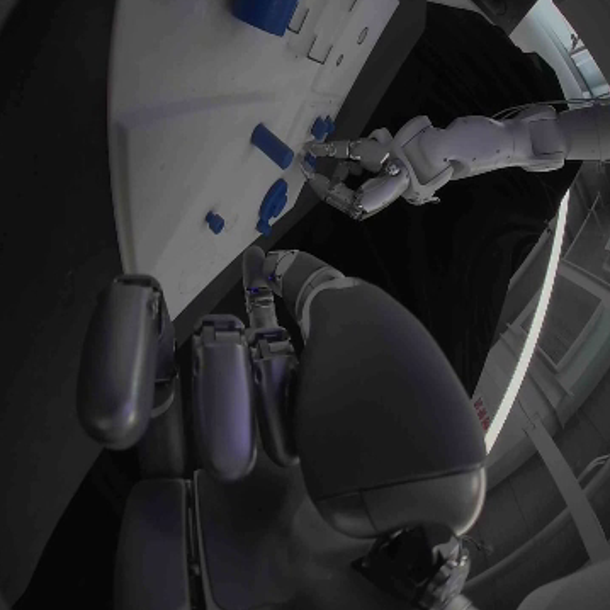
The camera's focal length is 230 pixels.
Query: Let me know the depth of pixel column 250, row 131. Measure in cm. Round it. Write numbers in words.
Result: Seventeen centimetres
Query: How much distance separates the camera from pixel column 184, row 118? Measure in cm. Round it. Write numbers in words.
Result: Ten centimetres
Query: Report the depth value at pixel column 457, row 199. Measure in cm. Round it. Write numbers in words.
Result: Eighty-nine centimetres
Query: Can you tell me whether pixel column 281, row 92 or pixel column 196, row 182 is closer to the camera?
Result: Pixel column 196, row 182
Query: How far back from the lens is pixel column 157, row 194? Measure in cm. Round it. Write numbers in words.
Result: Eleven centimetres
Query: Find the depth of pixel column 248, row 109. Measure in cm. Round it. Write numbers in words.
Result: Fourteen centimetres
